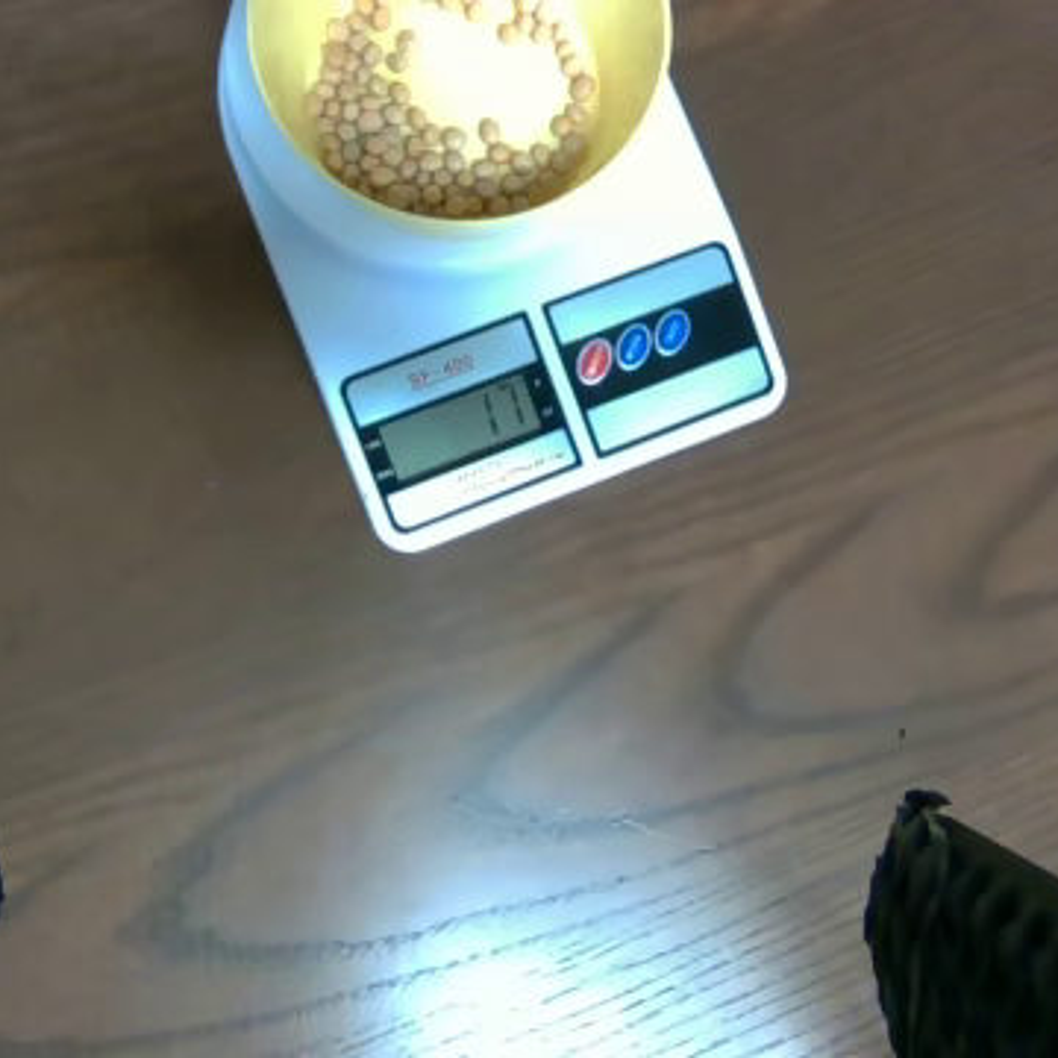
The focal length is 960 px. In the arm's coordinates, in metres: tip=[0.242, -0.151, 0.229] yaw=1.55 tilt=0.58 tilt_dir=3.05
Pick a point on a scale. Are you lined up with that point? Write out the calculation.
Scale: at (536, 354)
Going straight down, the gripper lands at: (405, 708)
Gap right in the picture: about 0.042 m
Gap up in the picture: about 0.119 m
Picture right, in the arm's axes = (cos(yaw), sin(yaw)) = (cos(1.55), sin(1.55)) = (0.021, 1.000)
Picture up, in the arm's axes = (-sin(yaw), cos(yaw)) = (-1.000, 0.021)
Move = gap right * picture right + gap up * picture up = 0.042 * (0.021, 1.000) + 0.119 * (-1.000, 0.021) = (-0.118, 0.044) m
New position = tip + move = (0.242, -0.151) + (-0.118, 0.044) = (0.124, -0.107) m
Distance to move = sqrt((-0.118)^2 + 0.044^2) = 0.126 m
Lined up (within 0.02 m)? 0.126 >= 0.02, so no
